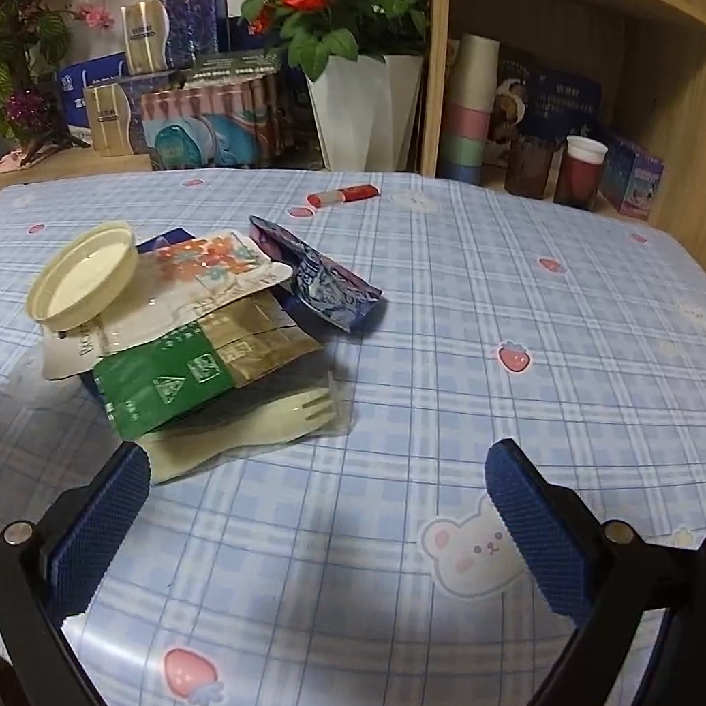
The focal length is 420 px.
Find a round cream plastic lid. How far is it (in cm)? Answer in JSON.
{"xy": [83, 274], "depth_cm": 26.1}
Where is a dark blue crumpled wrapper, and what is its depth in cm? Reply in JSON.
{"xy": [324, 292], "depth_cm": 25.7}
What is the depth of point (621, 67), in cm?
56.1
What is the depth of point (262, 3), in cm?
41.1
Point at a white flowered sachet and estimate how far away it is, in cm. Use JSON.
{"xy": [208, 274], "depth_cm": 27.6}
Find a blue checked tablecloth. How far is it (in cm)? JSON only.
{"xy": [555, 327], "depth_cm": 30.4}
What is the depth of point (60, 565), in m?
0.060
